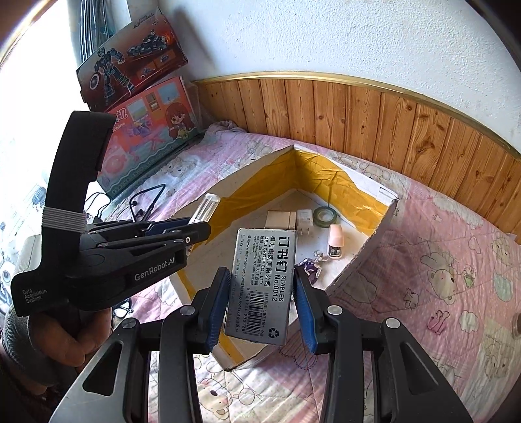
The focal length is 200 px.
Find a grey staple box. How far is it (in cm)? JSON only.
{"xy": [257, 313], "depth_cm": 10.0}
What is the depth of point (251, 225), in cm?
38.1
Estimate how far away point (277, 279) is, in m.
0.105
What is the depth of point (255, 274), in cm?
10.9
